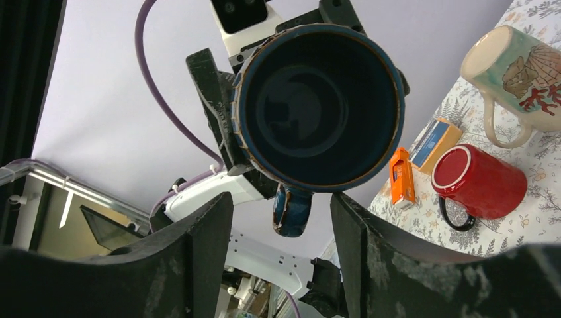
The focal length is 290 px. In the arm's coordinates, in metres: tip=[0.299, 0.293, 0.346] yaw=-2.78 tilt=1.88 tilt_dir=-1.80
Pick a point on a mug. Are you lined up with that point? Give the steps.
Mug: at (511, 64)
Where the gripper would land if lowered straight down: (281, 197)
Offset right in the picture ≈ 0.216 m
Offset up in the picture ≈ 0.222 m
Picture right, in the arm's axes = (cos(yaw), sin(yaw)) = (cos(-2.78), sin(-2.78)) = (-0.935, -0.354)
Picture up, in the arm's axes = (-sin(yaw), cos(yaw)) = (0.354, -0.935)
Move = offset right × picture right + offset up × picture up = 0.216 × (-0.935, -0.354) + 0.222 × (0.354, -0.935) = (-0.123, -0.284) m
Goal = tip + move = (0.299, 0.293) + (-0.123, -0.284) = (0.176, 0.009) m
Distance to move = √((-0.123)² + (-0.284)²) = 0.309 m
Lined up (within 0.02 m)? 0.309 ≥ 0.02, so no
